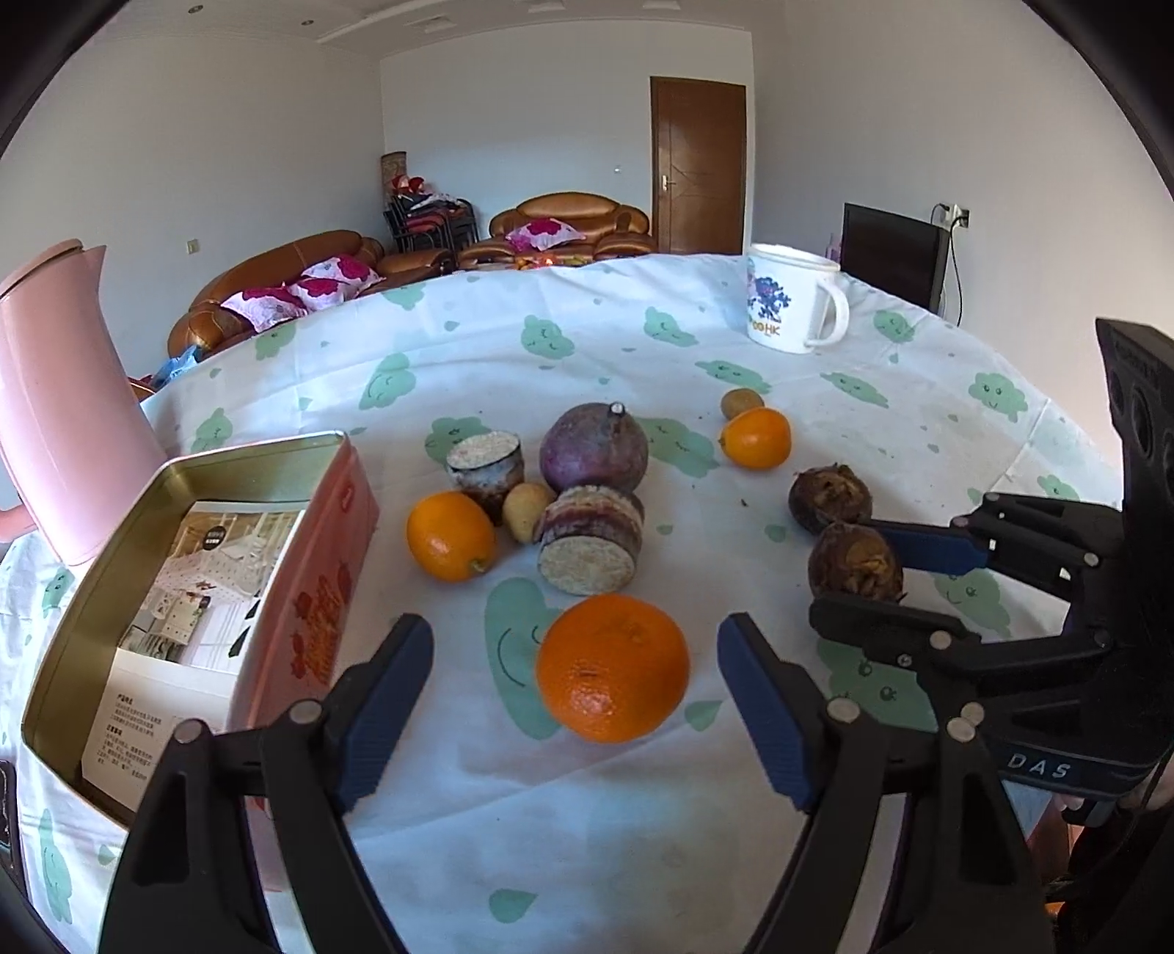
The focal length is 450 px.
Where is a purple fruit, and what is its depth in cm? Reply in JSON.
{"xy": [596, 445], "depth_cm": 19.1}
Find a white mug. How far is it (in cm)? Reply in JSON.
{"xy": [792, 282], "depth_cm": 33.5}
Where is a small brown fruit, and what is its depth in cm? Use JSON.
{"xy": [850, 558], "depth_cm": 13.0}
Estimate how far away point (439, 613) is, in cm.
17.2
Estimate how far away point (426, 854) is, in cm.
9.9
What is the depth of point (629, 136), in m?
3.020
